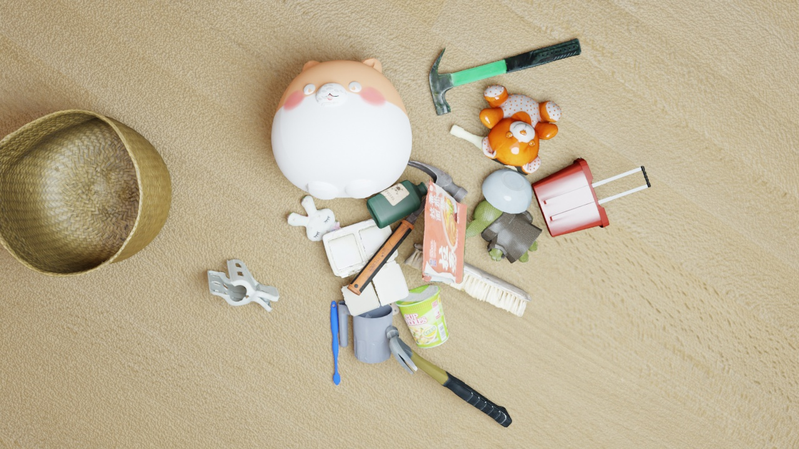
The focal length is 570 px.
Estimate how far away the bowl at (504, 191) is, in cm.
116.2
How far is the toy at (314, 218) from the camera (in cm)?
120.8
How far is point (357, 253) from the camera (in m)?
1.153
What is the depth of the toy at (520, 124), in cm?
113.4
